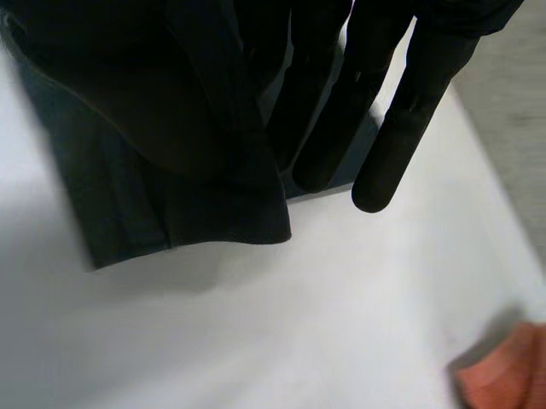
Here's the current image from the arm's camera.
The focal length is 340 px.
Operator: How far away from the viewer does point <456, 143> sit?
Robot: 0.514 meters.
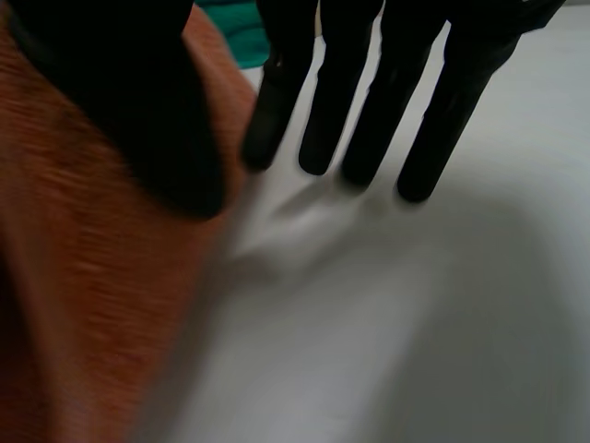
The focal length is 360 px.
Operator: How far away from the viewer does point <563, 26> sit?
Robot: 0.373 meters.
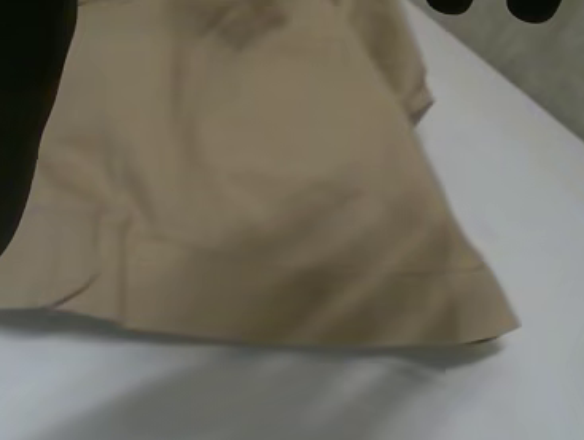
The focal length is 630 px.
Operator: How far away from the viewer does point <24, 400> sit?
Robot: 0.194 meters.
